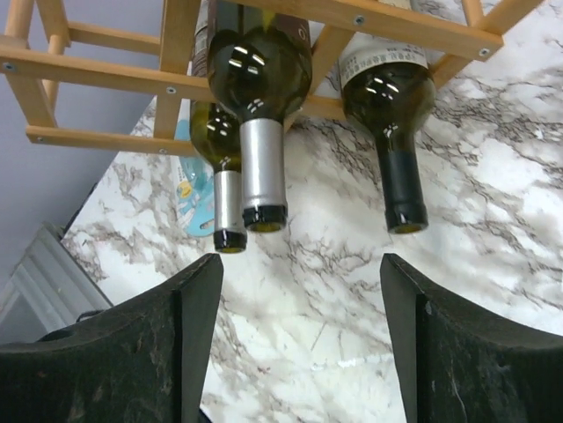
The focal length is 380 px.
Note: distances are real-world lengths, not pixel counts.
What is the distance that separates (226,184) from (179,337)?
9.46 inches

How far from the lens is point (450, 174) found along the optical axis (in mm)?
339

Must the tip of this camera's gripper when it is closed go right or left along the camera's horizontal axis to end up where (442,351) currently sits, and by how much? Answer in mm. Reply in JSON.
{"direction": "right", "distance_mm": 25}

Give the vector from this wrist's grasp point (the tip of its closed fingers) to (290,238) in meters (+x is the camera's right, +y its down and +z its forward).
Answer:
(0.002, 0.008, 0.251)

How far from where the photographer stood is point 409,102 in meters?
0.272

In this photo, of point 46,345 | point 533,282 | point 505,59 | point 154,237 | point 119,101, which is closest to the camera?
point 46,345

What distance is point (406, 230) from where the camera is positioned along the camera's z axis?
268 millimetres

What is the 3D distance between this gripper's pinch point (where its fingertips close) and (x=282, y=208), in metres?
0.087

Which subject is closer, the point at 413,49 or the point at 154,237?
the point at 413,49

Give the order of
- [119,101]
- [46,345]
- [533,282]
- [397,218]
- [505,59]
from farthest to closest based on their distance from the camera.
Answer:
[119,101] → [505,59] → [533,282] → [397,218] → [46,345]

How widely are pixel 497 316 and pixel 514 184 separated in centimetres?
27.9

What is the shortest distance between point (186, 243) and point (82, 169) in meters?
0.243

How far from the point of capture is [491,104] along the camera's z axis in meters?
0.338

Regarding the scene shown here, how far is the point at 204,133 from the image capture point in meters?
0.347

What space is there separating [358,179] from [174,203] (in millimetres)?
237

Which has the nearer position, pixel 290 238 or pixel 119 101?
pixel 290 238

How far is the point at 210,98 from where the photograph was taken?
31.4cm

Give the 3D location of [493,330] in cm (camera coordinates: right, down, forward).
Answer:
(4.1, 2.3, 7.1)

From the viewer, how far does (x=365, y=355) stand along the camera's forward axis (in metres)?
0.334

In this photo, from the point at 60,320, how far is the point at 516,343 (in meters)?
0.583

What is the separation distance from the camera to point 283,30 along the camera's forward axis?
0.834ft

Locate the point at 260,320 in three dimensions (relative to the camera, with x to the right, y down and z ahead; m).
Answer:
(-0.020, 0.111, 0.391)

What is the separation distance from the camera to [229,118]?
1.119 ft

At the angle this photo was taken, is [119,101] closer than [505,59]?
No

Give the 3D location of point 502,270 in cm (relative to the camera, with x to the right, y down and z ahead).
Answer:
(18.3, 4.9, 29.9)

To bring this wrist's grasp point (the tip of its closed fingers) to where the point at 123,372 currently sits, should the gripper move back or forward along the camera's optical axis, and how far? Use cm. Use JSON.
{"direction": "back", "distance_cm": 7.4}

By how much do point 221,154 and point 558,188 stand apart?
0.941ft
